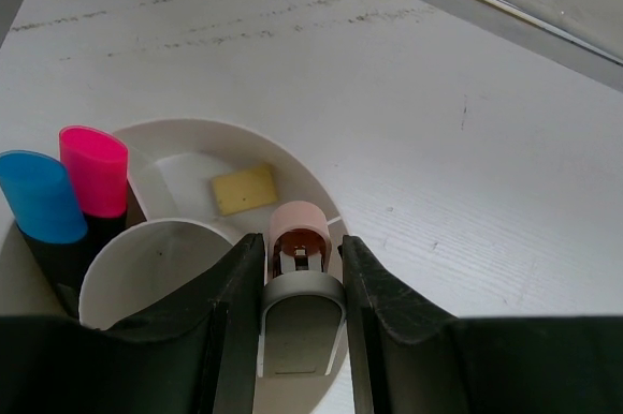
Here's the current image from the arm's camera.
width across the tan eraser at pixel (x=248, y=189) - 0.02 meters.
